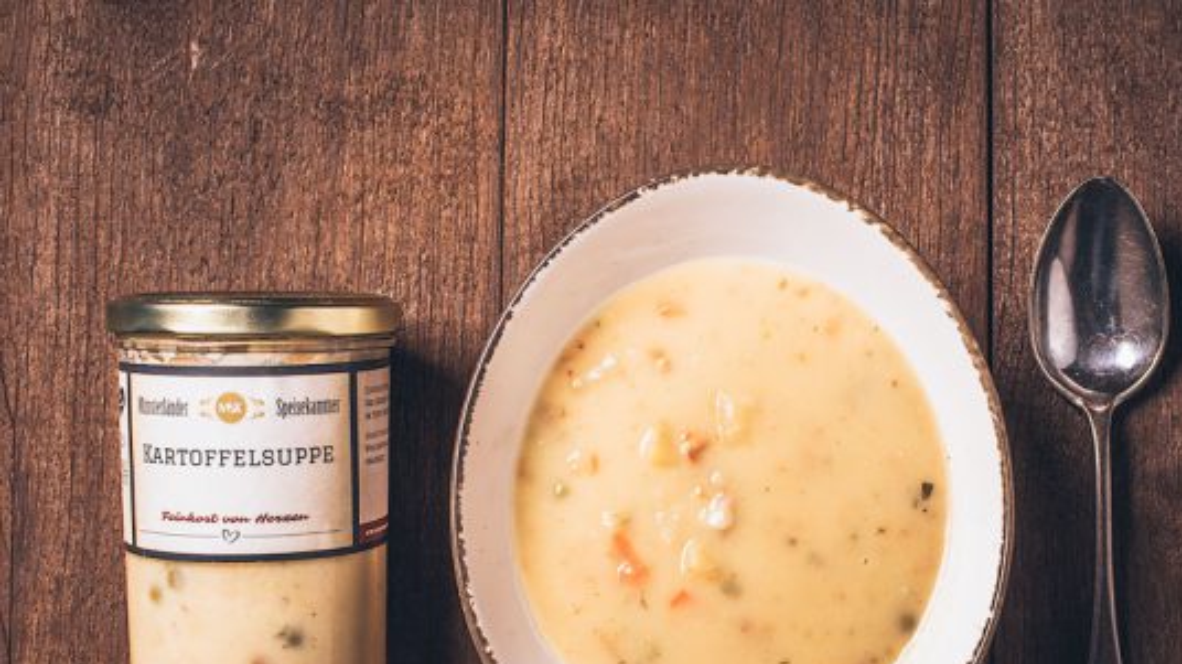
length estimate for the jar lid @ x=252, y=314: 8.2 cm
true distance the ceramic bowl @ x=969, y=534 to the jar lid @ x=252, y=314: 21.5 cm
